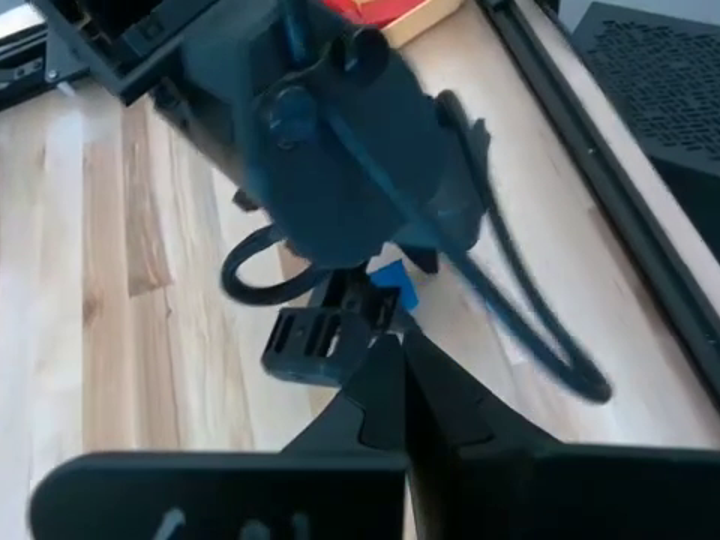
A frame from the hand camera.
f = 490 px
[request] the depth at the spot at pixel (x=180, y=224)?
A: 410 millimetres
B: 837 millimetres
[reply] A
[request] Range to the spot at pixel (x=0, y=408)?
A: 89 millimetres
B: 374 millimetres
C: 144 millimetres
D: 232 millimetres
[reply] B
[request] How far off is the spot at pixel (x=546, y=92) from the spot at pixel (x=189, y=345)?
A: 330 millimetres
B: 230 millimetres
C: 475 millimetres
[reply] A
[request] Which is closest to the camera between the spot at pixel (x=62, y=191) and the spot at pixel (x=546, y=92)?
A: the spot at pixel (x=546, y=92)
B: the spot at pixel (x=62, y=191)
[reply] A
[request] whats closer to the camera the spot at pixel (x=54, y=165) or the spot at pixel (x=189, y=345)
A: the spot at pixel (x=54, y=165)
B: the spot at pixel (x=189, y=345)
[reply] B
